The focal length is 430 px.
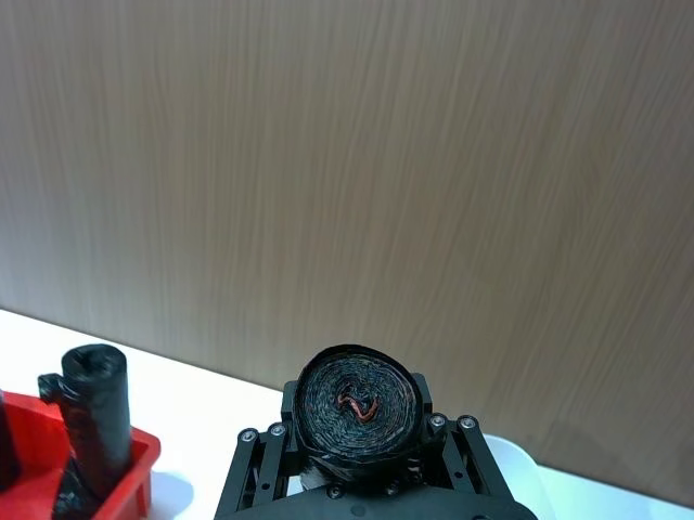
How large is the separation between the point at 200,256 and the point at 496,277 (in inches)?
12.13

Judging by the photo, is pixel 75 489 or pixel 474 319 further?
pixel 474 319

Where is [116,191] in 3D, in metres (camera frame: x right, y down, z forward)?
(-0.247, -0.075, 0.458)

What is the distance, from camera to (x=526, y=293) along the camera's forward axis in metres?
0.395

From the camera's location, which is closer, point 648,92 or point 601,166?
point 648,92

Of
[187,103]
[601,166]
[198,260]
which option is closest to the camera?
[601,166]

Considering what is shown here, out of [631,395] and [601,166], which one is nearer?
[601,166]

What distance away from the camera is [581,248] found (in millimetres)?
366

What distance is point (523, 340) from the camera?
16.40 inches

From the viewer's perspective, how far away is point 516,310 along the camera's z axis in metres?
0.404

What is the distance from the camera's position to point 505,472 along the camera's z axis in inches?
13.48

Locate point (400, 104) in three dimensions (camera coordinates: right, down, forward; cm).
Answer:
(4.6, -13.0, 35.5)

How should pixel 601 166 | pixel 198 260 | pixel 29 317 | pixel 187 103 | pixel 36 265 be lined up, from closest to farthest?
1. pixel 601 166
2. pixel 187 103
3. pixel 198 260
4. pixel 36 265
5. pixel 29 317

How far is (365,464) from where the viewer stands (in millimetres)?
115

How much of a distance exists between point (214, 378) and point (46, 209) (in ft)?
0.913

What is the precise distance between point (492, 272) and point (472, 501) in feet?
0.997

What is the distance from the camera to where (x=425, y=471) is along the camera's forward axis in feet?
0.437

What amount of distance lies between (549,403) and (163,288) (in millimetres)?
444

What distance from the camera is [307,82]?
14.41 inches

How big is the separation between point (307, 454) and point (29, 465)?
1.285 feet

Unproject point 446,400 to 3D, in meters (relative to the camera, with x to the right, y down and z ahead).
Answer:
(0.111, 0.154, 0.468)

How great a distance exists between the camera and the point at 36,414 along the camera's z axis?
35.8 cm
